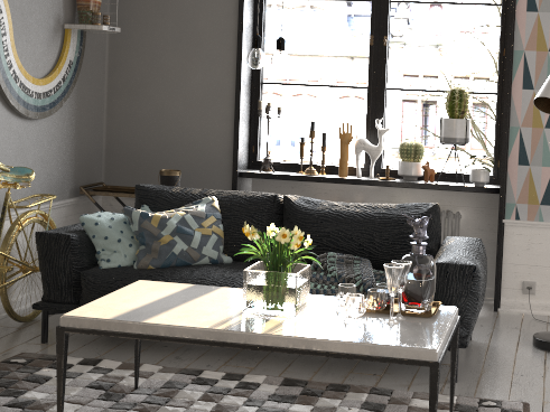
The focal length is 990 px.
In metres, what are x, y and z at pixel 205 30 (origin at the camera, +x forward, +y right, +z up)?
(6.70, -0.47, 1.18)

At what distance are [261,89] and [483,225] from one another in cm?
179

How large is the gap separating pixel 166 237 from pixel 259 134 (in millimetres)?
1738

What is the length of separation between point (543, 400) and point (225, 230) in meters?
1.99

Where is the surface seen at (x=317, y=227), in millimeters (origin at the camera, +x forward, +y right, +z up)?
(5435, 235, -118)

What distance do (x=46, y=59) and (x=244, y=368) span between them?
2.40m

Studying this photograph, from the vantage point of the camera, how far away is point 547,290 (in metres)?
6.25

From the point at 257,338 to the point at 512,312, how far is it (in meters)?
3.06

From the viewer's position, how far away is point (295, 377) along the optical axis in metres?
4.86

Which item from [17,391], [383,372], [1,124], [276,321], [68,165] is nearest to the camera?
[276,321]

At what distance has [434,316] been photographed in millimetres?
3990

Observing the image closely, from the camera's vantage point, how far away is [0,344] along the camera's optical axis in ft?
17.6

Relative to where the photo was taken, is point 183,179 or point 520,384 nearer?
point 520,384

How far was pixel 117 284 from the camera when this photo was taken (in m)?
5.21

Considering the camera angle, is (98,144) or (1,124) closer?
(1,124)

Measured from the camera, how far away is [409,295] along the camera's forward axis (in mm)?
4029

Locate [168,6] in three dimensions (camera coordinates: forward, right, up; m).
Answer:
(6.75, -0.72, 1.36)

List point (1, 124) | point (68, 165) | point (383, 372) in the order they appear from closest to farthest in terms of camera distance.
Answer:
point (383, 372) → point (1, 124) → point (68, 165)

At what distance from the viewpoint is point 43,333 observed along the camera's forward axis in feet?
17.7

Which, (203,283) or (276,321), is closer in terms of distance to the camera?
(276,321)

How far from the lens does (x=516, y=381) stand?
485 cm

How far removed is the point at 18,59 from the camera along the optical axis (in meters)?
5.79

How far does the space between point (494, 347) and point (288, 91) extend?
3345cm
